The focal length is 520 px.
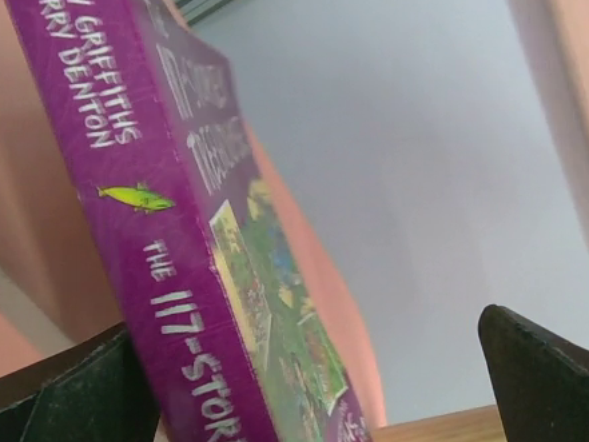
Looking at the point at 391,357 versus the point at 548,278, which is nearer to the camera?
the point at 548,278

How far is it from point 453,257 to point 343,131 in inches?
6.06

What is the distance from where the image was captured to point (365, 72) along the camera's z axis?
478 mm

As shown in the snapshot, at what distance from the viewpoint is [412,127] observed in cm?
45.4

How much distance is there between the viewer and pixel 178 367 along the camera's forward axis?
0.336 feet

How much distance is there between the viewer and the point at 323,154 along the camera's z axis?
495mm

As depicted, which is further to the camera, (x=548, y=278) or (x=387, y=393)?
(x=387, y=393)

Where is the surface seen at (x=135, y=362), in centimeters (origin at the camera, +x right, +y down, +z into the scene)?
(-3.7, 3.3, 12.2)

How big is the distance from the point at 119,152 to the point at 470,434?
0.237 metres

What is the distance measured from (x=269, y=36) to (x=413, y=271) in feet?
0.890

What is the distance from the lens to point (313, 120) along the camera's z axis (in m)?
0.502

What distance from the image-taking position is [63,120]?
4.04 inches

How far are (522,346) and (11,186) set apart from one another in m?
0.147

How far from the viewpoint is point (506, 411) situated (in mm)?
127

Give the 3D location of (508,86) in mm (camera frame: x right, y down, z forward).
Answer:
(174, -110, 416)

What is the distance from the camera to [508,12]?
418mm

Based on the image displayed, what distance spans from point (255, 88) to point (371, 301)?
0.791 feet

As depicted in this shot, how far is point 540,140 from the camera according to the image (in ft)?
1.314

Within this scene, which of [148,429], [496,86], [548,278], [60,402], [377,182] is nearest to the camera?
[60,402]

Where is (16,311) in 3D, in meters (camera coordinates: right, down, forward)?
(-0.080, 0.027, 0.156)

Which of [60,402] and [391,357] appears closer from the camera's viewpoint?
[60,402]

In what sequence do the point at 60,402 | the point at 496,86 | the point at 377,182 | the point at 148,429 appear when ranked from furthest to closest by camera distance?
1. the point at 377,182
2. the point at 496,86
3. the point at 148,429
4. the point at 60,402
